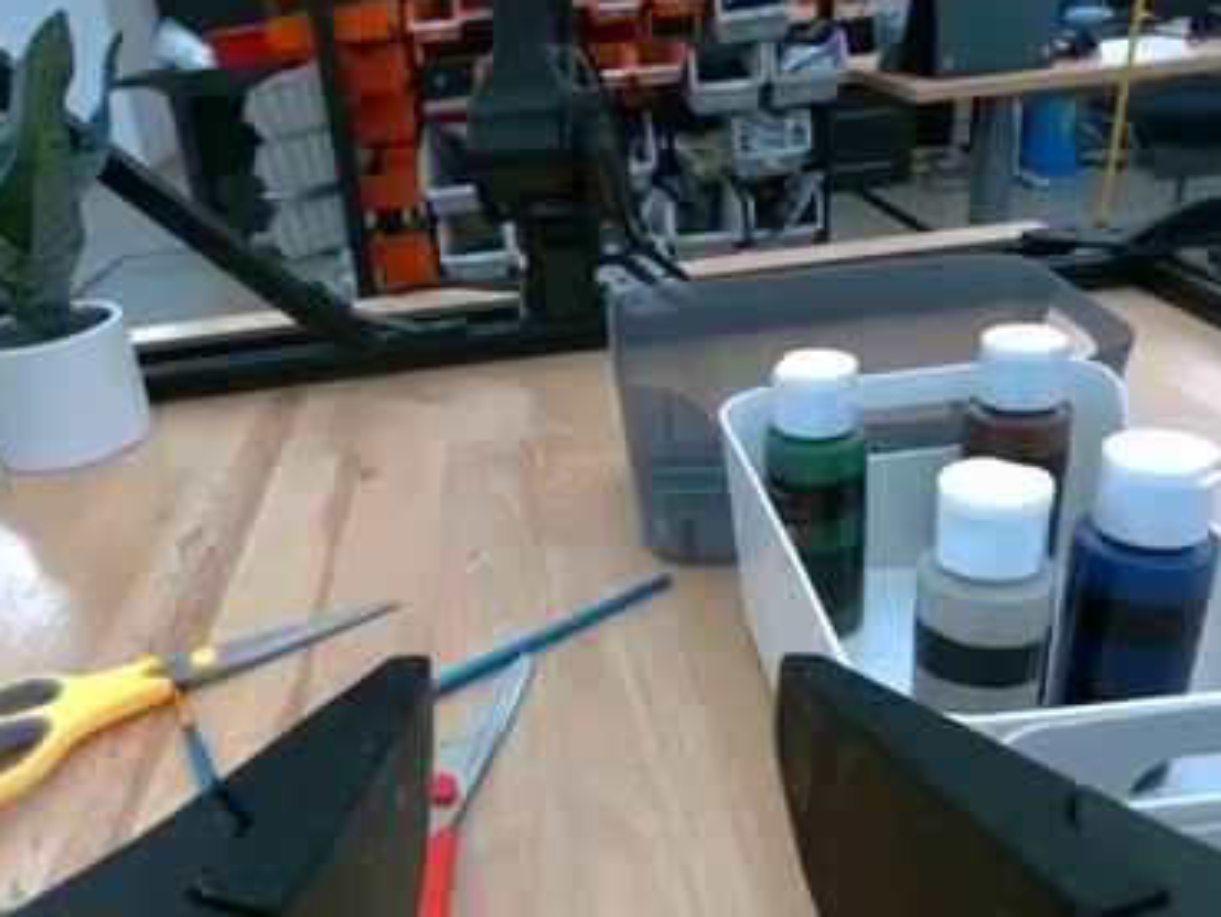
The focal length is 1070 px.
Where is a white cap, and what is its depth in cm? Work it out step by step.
Location: (1159, 484)
Edge pixels: (1150, 548), (1167, 431)
Span in pixels = √((1167 - 1150)² + (548 - 431)²) = 118 px
Physical span ≈ 3.1 cm
Distance = focal length · physical span / span in pixels = 1070 · 3.1 / 118 = 28.1 cm
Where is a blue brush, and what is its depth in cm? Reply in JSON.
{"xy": [650, 587], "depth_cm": 42.8}
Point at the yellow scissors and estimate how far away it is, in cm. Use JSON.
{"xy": [11, 733], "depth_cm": 38.6}
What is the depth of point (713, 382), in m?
0.511
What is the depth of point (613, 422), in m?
0.590
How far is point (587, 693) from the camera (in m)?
0.375
